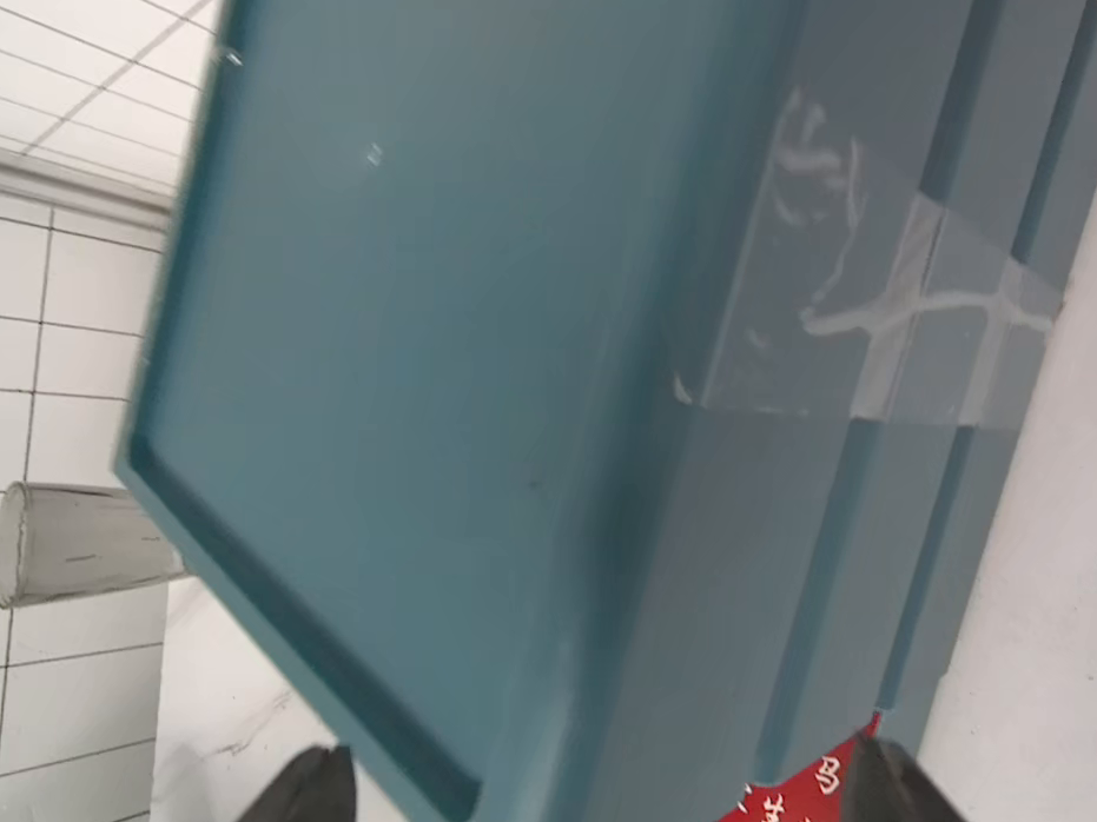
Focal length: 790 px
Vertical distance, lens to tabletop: 31.7 centimeters
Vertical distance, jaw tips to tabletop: 23.8 centimeters
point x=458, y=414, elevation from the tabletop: 22.2 centimeters
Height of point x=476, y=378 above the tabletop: 22.2 centimeters
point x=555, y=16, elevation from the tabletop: 22.3 centimeters
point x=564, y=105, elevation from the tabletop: 22.3 centimeters
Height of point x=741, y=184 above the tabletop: 21.8 centimeters
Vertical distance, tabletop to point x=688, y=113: 22.4 centimeters
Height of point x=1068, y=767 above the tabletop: 0.0 centimeters
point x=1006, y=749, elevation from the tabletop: 0.0 centimeters
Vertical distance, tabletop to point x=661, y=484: 21.6 centimeters
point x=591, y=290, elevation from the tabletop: 22.2 centimeters
